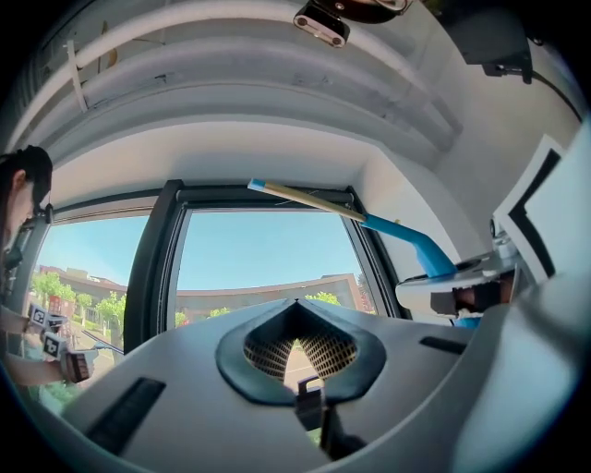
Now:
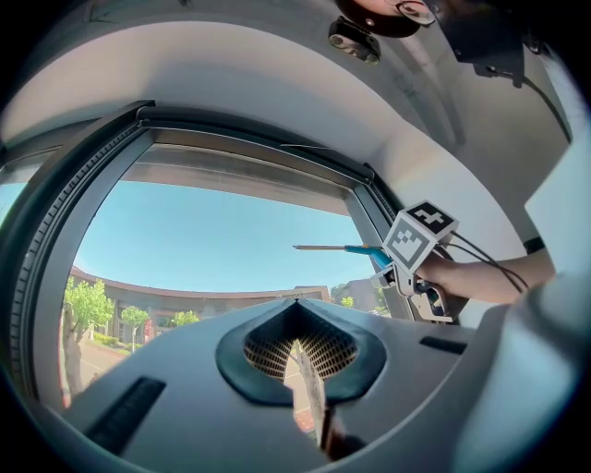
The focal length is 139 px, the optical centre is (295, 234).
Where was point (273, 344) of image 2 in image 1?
on the gripper
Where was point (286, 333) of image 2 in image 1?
on the gripper
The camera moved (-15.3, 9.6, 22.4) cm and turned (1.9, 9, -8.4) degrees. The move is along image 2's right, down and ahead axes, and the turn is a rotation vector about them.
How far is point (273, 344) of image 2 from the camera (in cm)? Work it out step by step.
In image 1: it moves with the camera, so can't triangulate
Depth by eye ≈ 7.5 cm
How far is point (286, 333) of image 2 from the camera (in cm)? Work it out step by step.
In image 1: it moves with the camera, so can't triangulate
Depth by eye ≈ 8.7 cm
